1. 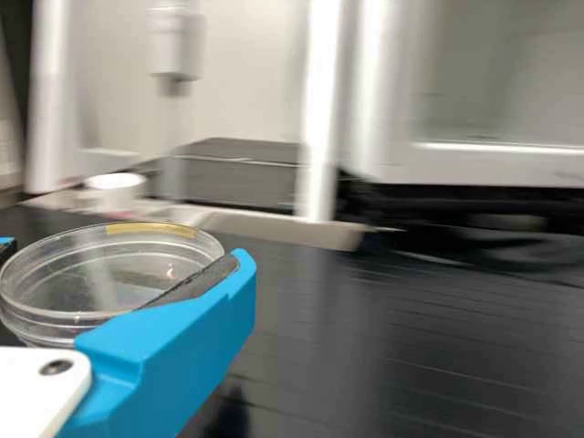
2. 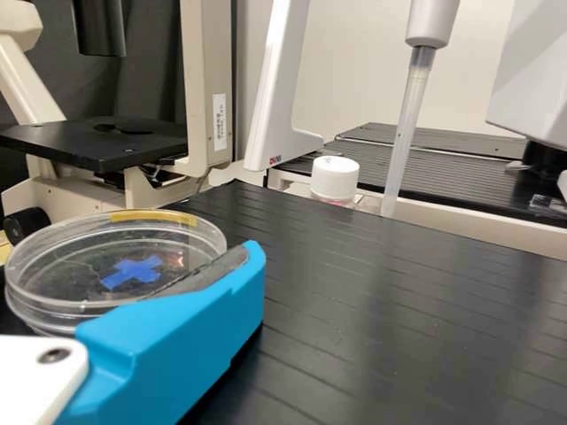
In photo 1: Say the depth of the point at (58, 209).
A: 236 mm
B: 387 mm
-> B
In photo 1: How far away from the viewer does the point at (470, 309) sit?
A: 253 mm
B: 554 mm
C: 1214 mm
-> A
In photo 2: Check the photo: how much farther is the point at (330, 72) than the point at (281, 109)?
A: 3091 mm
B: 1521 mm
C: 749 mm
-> C
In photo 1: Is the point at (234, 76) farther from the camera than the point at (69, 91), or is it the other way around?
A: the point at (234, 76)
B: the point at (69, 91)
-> A
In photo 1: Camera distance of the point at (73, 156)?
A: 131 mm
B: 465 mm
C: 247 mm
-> B
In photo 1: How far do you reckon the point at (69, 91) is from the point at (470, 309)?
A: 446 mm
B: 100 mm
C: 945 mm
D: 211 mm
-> A
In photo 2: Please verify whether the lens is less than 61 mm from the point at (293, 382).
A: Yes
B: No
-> B
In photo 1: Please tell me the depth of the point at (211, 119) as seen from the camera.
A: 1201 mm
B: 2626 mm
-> A
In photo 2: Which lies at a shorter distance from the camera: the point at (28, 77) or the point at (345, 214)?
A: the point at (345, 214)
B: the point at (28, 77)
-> A
